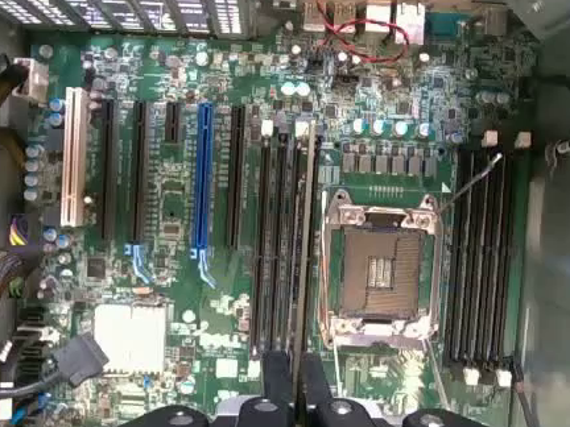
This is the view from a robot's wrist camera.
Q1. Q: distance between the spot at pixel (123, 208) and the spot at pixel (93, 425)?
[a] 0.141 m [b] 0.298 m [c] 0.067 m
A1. [a]

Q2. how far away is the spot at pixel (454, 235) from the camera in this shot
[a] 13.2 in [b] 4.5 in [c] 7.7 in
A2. [a]

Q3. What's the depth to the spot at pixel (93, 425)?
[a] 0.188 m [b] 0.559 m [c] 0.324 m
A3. [c]

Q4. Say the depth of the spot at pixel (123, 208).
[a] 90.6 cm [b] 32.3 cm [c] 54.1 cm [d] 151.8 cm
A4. [b]

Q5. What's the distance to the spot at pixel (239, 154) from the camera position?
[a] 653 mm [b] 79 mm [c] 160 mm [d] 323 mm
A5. [d]

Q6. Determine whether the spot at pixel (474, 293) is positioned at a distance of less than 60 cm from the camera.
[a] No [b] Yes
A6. [b]

